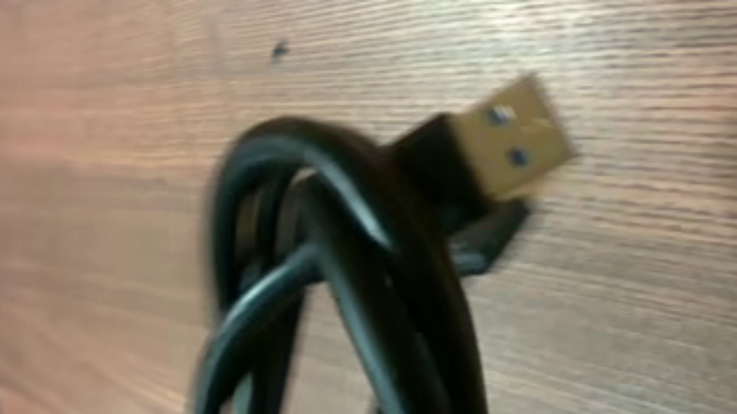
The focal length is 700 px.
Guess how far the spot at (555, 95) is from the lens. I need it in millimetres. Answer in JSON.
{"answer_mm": 204}
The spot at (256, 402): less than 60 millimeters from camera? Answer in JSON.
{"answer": false}
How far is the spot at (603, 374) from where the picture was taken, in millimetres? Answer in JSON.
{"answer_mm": 216}
